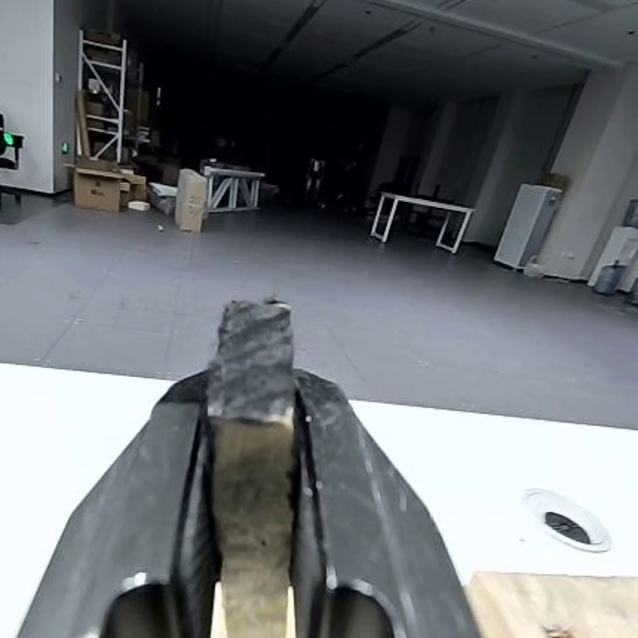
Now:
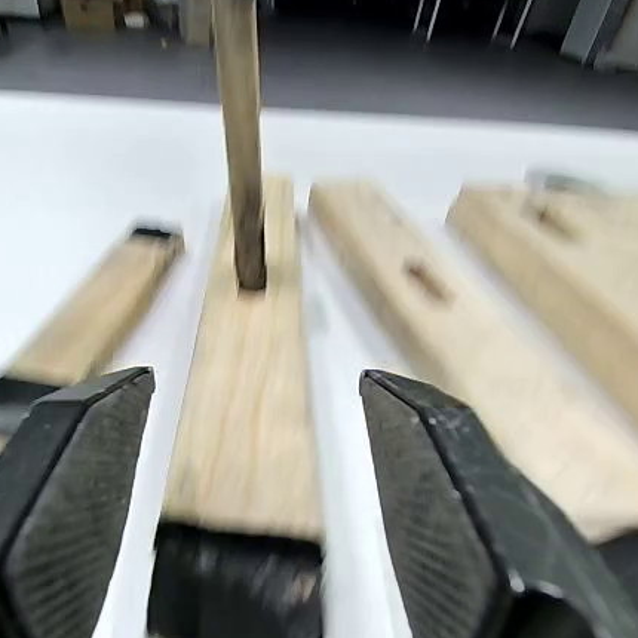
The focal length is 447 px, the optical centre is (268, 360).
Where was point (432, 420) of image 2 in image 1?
on the gripper
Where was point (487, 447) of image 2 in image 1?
on the gripper
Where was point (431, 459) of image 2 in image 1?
on the gripper
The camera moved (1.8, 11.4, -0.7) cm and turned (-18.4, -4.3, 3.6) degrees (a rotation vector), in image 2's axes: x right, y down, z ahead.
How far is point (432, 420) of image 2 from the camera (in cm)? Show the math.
Match in image 1: it moves with the camera, so can't triangulate
Depth ≈ 6.9 cm
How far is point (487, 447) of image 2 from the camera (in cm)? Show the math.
Match in image 1: it moves with the camera, so can't triangulate
Depth ≈ 6.5 cm
